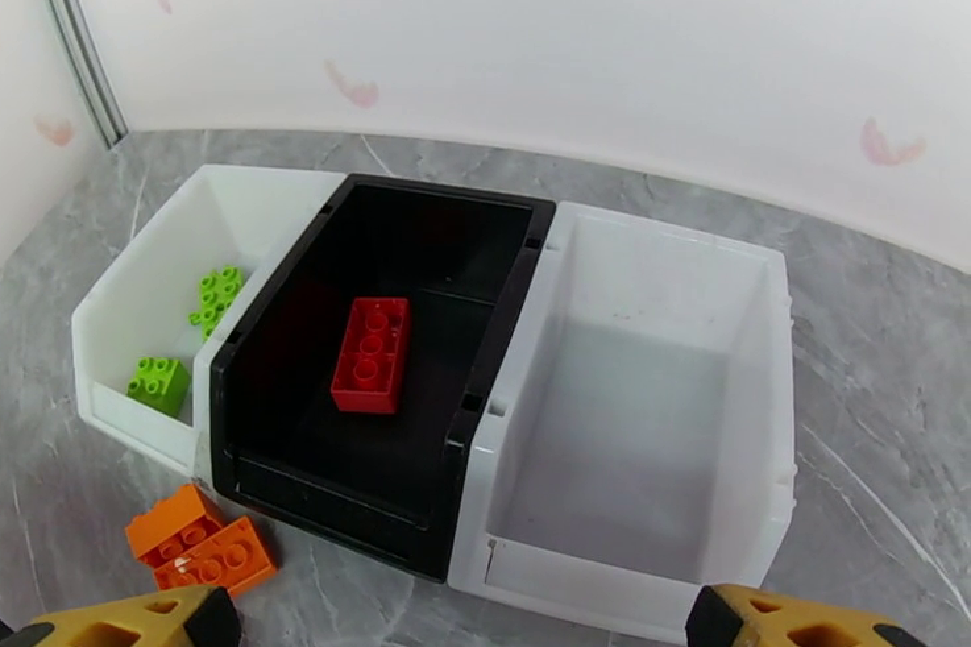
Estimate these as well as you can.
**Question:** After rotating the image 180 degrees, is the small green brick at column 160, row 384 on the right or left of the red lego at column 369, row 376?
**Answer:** right

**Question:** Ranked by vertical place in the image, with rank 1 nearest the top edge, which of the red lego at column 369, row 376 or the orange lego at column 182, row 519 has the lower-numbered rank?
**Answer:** the red lego

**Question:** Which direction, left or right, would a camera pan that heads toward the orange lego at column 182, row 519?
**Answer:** left

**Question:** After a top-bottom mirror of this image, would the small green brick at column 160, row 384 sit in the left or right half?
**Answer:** left

